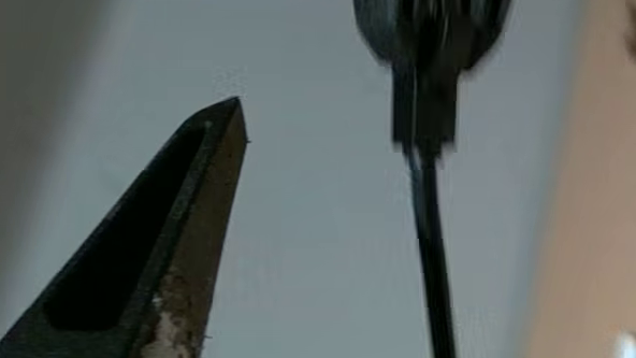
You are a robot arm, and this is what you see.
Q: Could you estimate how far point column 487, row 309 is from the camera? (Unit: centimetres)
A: 58.0 cm
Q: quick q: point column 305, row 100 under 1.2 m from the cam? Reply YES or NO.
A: YES
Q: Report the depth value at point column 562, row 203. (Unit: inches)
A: 22.8 in
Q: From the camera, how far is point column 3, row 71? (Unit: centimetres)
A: 45.9 cm
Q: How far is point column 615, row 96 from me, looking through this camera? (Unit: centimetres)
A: 55.4 cm
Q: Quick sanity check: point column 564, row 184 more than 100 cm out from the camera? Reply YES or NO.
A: NO
